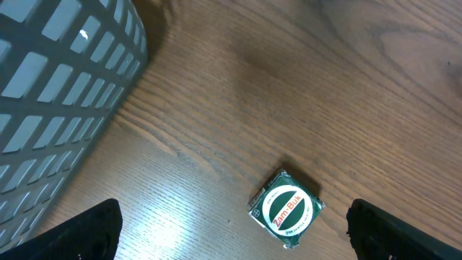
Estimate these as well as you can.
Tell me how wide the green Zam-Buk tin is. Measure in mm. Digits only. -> 64
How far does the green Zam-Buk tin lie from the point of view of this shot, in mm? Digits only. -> 260
